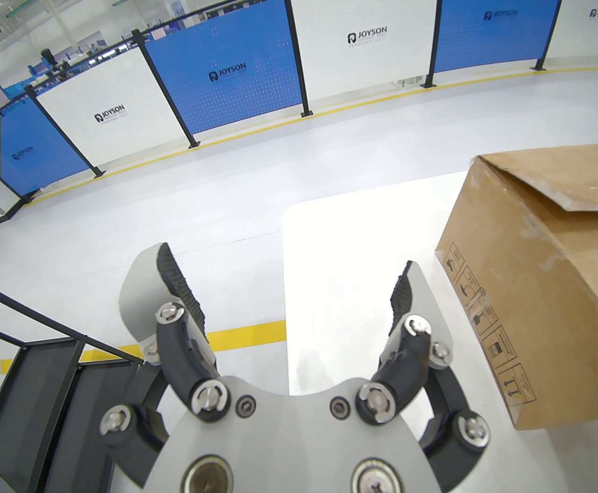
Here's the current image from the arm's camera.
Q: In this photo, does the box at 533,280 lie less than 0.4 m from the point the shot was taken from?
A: Yes
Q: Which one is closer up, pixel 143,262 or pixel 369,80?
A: pixel 143,262
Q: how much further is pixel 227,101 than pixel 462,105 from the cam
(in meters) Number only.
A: 0.38
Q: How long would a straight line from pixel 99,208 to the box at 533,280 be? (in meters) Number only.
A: 3.01
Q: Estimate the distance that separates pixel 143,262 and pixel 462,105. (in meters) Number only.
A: 2.93
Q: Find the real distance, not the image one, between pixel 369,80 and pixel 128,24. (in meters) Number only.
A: 2.65
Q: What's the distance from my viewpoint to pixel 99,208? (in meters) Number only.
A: 2.21
